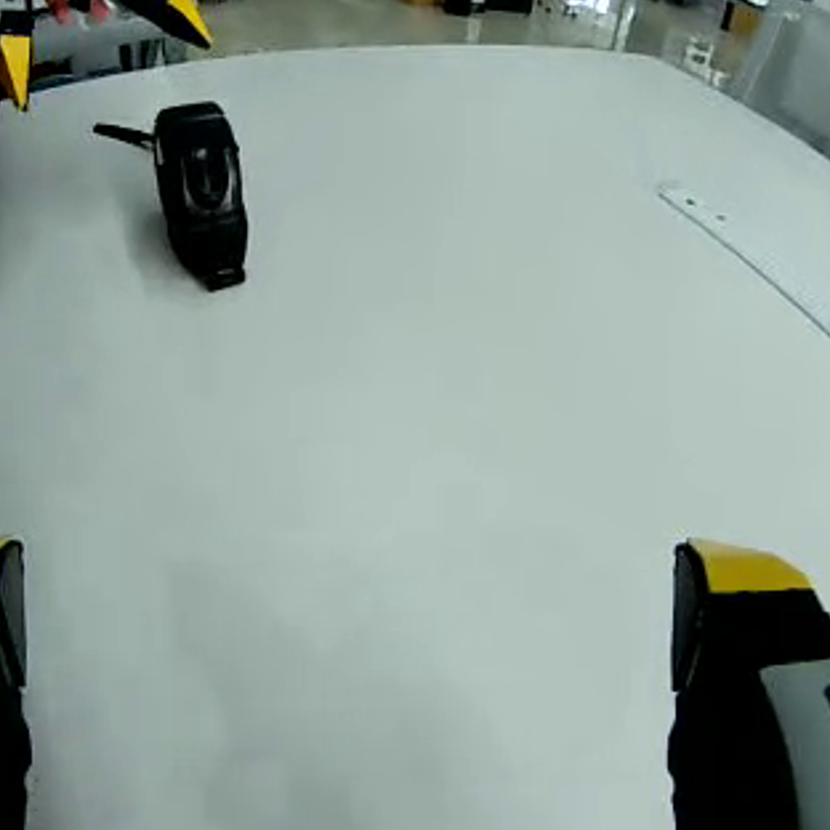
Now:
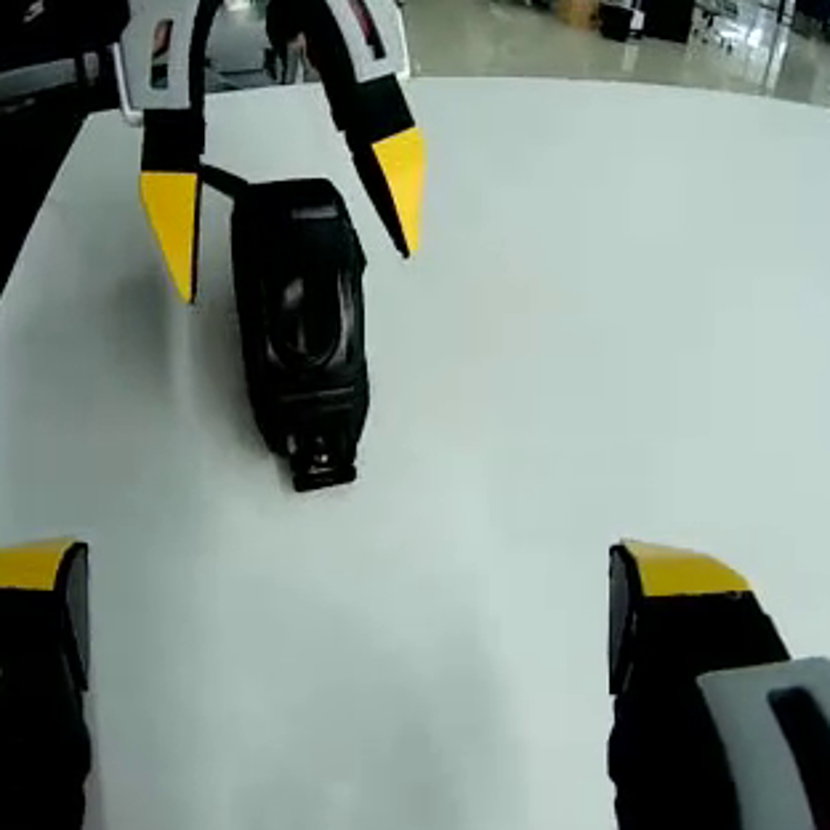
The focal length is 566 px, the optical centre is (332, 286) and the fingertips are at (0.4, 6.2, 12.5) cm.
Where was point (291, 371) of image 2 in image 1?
[199, 209]
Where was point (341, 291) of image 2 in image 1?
[227, 159]
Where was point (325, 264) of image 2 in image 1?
[216, 144]
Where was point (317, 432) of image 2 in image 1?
[218, 249]
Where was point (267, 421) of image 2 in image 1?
[183, 250]
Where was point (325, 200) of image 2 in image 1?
[211, 110]
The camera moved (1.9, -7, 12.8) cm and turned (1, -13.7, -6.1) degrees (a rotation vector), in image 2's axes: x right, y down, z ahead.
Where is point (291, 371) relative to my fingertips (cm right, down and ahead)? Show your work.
Same point in image 1: (199, 209)
Lens distortion: small
Corrected for the turn = (199, 209) rotated by (-1, 13.7, 6.1) degrees = (345, 215)
Parallax in y = 215 - 371 = -156 px
Pixels from centre = 215 - 286 = -71 px
Depth = (focal length × move down - pixels from centre × move ahead) / parallax = (566 × (-7) - (-71) × 12.8) / (-156) = (-3962 - (-908.8)) / (-156) = -3053.2 / (-156) = 19.6 cm
Right of the camera = (x - centre x) × depth / focal length = (291 - 332) × 19.6 / 566 = -1.4 cm
Down from the camera = (y - centre y) × depth / focal length = (371 - 286) × 19.6 / 566 = 2.9 cm
Offset = (right, down, depth) - fingertips = (-1.4, 2.9, 19.6) - (0.4, 6.2, 12.5) = (-1.8, -3.3, 7.1) cm
Between the fingers? no
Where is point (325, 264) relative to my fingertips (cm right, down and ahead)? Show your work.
Same point in image 1: (216, 144)
Lens distortion: too large to triangulate
Estimated depth ≈ 18.6 cm
Right of the camera = (x - centre x) × depth / focal length = (325 - 332) × 18.6 / 566 = -0.2 cm
Down from the camera = (y - centre y) × depth / focal length = (264 - 286) × 18.6 / 566 = -0.7 cm
Offset = (right, down, depth) - fingertips = (-0.2, -0.7, 18.6) - (0.4, 6.2, 12.5) = (-0.6, -6.9, 6.1) cm
Between the fingers? no
